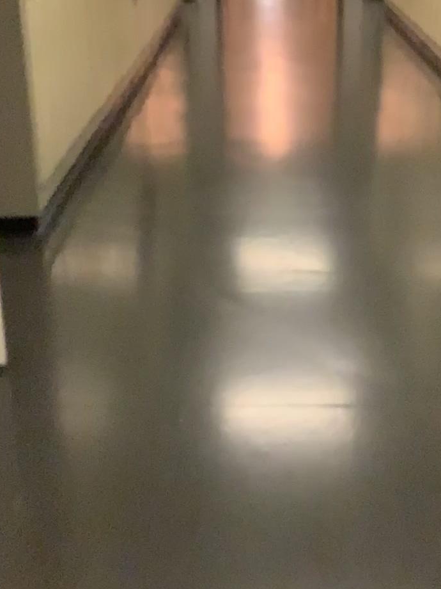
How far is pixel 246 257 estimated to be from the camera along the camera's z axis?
4087 millimetres

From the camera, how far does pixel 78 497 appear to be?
254 cm

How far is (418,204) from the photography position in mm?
4684

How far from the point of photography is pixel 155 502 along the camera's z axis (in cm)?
251

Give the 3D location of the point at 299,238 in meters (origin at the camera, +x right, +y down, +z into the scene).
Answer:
(0.33, -0.23, 4.28)

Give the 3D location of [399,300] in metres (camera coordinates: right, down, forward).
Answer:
(0.64, 0.02, 3.64)

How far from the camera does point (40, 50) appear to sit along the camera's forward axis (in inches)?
174

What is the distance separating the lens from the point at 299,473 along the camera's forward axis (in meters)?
2.62

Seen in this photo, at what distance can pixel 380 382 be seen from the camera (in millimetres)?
3062

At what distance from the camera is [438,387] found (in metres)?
3.02

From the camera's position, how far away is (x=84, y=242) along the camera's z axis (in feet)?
14.0

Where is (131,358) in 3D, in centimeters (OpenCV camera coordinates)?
(-28, 20, 326)
